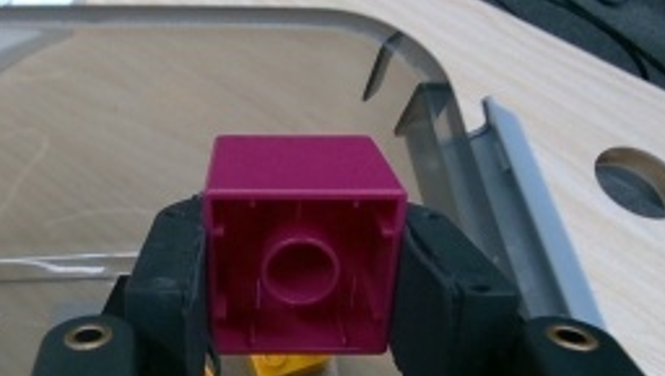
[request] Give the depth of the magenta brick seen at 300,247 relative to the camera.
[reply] I'd estimate 0.096 meters.
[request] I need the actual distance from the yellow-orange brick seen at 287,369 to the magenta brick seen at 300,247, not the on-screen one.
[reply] The distance is about 0.145 meters.
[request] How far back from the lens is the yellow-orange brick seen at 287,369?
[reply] Depth: 0.226 meters.
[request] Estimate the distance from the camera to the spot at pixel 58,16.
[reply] That's 0.169 meters.
